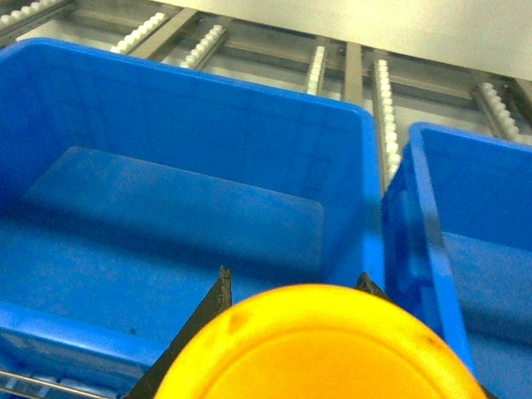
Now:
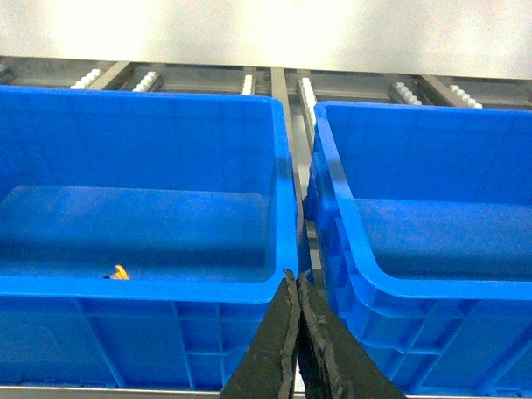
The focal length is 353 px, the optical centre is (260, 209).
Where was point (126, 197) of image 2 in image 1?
[180, 179]
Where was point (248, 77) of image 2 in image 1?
[320, 49]
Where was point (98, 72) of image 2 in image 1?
[162, 16]
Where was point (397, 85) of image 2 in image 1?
[484, 86]
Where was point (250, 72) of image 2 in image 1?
[323, 43]
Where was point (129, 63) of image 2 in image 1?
[196, 12]
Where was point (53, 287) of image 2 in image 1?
[117, 345]
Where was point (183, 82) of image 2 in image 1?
[249, 42]
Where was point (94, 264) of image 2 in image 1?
[141, 253]
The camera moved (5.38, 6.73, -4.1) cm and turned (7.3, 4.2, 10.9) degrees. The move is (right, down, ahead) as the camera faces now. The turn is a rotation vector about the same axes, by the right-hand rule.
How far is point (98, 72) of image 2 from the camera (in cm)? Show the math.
In image 1: (162, 16)
Lens distortion: small
With the camera's turn undone = (162, 16) rotated by (-7.3, -4.2, -10.9) degrees = (110, 90)
Disparity in y = 90 - 72 = 18 px
Pixels from centre = 90 - 209 = -119 px
Depth = (focal length * move down - pixels from centre * move ahead) / disparity = (353 * 6.73 - (-119) * (-4.1)) / 18 = (2375.69 - 487.9) / 18 = 1887.79 / 18 = 104.9 cm
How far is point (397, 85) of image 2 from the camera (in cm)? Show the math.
In image 1: (484, 86)
Lens distortion: small
With the camera's turn undone = (484, 86) rotated by (-7.3, -4.2, -10.9) degrees = (421, 104)
Disparity in x = 421 - 397 = 24 px
Pixels from centre = 421 - 260 = 161 px
Depth = (focal length * move right - pixels from centre * move ahead) / disparity = (353 * 5.38 - 161 * (-4.1)) / 24 = (1899.14 - (-660.1)) / 24 = 2559.24 / 24 = 106.6 cm
